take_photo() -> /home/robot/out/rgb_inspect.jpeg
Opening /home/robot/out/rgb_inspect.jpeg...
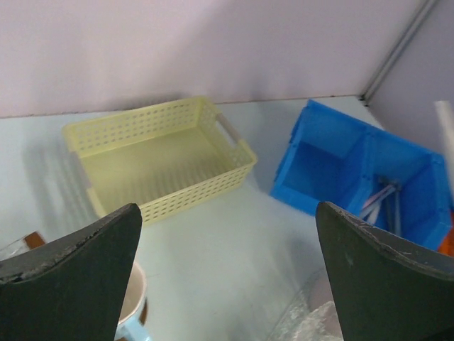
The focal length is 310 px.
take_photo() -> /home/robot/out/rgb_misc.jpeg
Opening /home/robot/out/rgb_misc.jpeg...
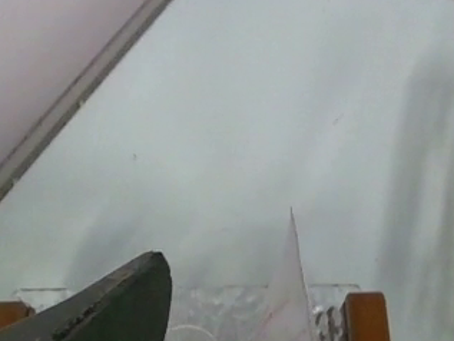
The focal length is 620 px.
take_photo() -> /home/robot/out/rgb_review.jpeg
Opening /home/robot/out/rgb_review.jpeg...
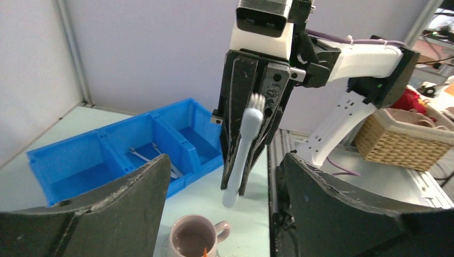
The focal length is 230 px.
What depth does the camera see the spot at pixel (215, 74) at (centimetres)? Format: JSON {"estimate_cm": 79.7}
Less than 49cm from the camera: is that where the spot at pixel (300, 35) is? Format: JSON {"estimate": true}
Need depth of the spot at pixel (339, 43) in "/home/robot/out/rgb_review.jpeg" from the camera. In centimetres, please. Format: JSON {"estimate_cm": 36.0}
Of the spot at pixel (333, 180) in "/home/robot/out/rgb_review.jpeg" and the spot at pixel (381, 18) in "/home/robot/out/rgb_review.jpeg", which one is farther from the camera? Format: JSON {"estimate": "spot at pixel (381, 18) in \"/home/robot/out/rgb_review.jpeg\""}
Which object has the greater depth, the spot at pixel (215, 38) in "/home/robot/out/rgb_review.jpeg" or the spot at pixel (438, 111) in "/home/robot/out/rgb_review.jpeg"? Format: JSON {"estimate": "spot at pixel (438, 111) in \"/home/robot/out/rgb_review.jpeg\""}
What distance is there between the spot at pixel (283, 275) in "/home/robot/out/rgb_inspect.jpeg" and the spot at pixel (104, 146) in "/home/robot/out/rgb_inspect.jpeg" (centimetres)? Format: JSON {"estimate_cm": 41.9}
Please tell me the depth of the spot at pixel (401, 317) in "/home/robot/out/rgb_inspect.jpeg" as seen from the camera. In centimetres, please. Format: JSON {"estimate_cm": 7.4}
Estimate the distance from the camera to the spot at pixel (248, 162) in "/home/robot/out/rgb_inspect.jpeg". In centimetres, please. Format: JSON {"estimate_cm": 58.6}
